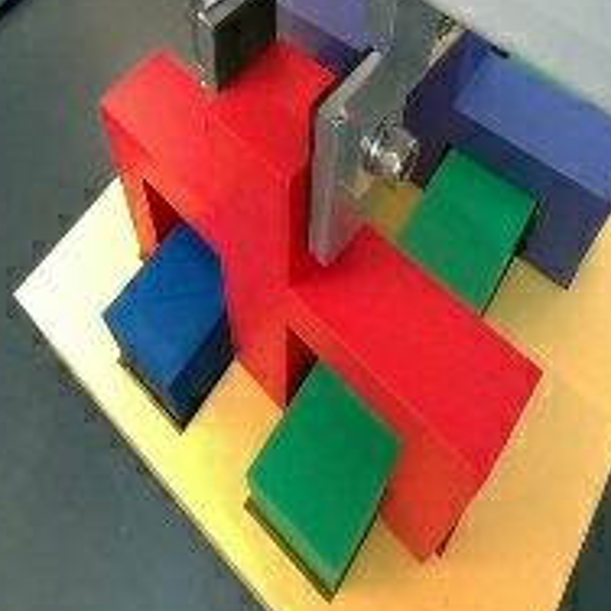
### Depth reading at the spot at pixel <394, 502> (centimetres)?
17 cm

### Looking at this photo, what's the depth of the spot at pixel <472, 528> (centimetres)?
19 cm

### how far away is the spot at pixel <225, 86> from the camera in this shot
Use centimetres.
13 cm

